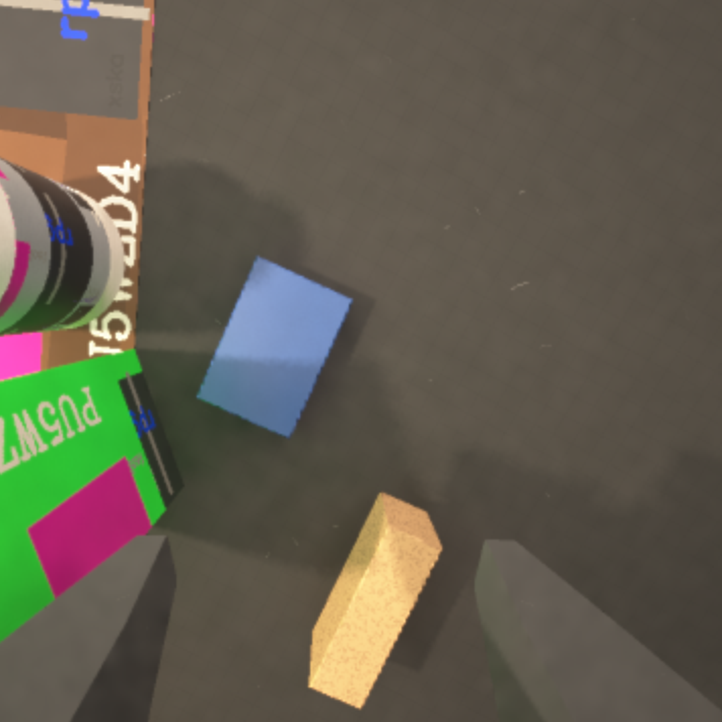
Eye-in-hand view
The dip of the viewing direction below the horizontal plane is 83°.
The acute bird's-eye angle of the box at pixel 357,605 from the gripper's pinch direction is 66°.
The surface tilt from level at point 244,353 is 0°.
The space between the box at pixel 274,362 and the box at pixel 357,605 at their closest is 4.9 centimetres.
